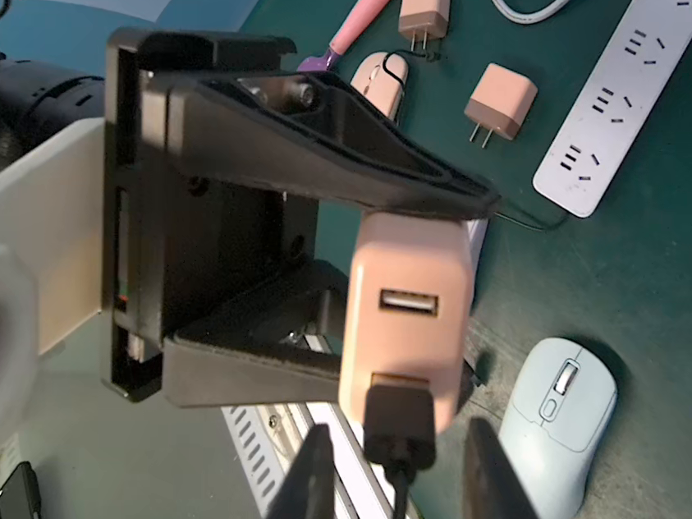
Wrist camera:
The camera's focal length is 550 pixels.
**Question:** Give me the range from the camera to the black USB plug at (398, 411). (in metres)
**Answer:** 0.111 metres

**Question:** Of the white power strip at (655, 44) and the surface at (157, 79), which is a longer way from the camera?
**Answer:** the white power strip at (655, 44)

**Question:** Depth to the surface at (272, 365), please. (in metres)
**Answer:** 0.147 metres

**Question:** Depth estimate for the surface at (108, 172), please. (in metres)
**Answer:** 0.150 metres

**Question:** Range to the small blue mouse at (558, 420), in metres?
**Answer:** 0.357 metres

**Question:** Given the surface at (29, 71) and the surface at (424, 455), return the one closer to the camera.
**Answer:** the surface at (424, 455)

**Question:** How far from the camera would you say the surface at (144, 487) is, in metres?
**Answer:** 0.647 metres

